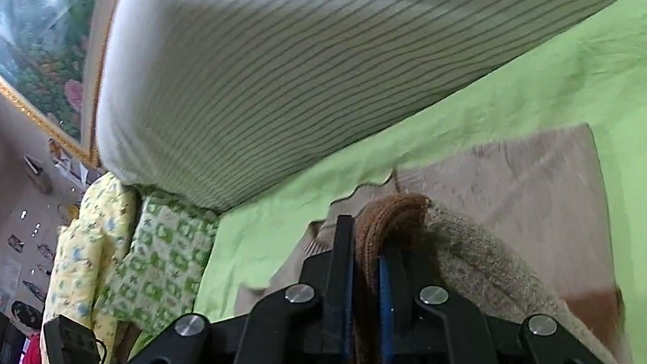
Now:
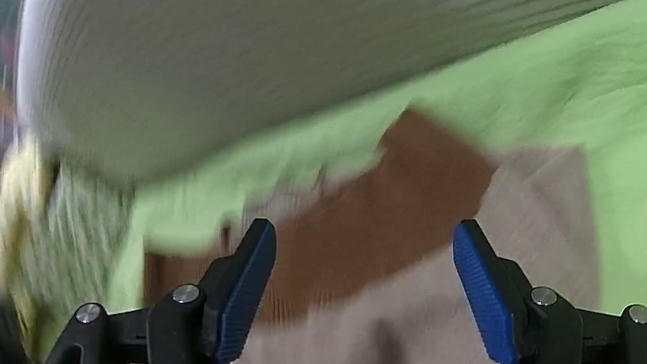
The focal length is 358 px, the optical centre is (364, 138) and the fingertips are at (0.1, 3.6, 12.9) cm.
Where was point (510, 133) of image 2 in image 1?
[534, 122]
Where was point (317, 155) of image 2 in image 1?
[388, 158]
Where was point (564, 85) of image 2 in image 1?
[570, 79]
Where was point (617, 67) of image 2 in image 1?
[610, 59]
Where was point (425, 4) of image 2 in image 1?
[456, 32]
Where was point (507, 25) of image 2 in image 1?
[520, 39]
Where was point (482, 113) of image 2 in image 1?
[512, 109]
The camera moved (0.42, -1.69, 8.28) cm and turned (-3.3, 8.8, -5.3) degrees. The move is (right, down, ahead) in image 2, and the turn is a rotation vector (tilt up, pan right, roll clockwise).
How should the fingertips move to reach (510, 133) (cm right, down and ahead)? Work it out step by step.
Same point in image 1: (534, 122)
Lens distortion: too large to triangulate
Estimated depth: about 23.9 cm
Right of the camera: about 10.4 cm
Down from the camera: about -0.3 cm
Offset = (right, down, depth) - fingertips = (10.4, -0.3, 23.9) - (0.1, 3.6, 12.9) = (10.3, -3.9, 11.0) cm
Between the fingers? no
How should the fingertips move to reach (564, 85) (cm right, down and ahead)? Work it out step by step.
Same point in image 1: (570, 79)
Lens distortion: too large to triangulate
Estimated depth: about 23.2 cm
Right of the camera: about 14.8 cm
Down from the camera: about -3.9 cm
Offset = (right, down, depth) - fingertips = (14.8, -3.9, 23.2) - (0.1, 3.6, 12.9) = (14.7, -7.5, 10.3) cm
Between the fingers? no
